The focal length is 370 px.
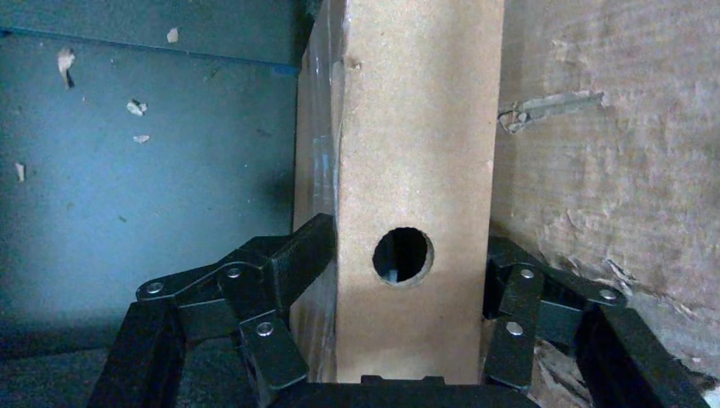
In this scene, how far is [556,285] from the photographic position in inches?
4.35

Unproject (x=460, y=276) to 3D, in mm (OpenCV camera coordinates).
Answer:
(32, 23, 122)

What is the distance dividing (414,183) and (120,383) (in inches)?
3.53

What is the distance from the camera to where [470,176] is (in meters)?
0.121

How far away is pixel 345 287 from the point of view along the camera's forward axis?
0.116 metres

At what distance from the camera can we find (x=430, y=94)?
118 millimetres

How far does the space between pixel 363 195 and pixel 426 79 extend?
0.138ft

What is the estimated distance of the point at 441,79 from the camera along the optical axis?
0.118 m

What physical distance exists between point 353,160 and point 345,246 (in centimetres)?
2.7

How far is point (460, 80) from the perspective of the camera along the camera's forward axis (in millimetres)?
119

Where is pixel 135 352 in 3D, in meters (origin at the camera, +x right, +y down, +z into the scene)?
(-0.050, 0.031, 0.080)

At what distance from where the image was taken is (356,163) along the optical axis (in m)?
0.115

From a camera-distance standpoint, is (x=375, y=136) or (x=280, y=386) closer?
(x=280, y=386)

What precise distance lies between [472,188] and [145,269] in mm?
238

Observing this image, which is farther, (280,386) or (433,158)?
(433,158)

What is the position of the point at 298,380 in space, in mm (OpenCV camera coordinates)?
(-12, 33, 72)

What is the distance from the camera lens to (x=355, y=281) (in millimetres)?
117

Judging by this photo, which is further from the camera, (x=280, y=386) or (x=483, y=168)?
(x=483, y=168)

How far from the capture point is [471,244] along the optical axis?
4.81 inches
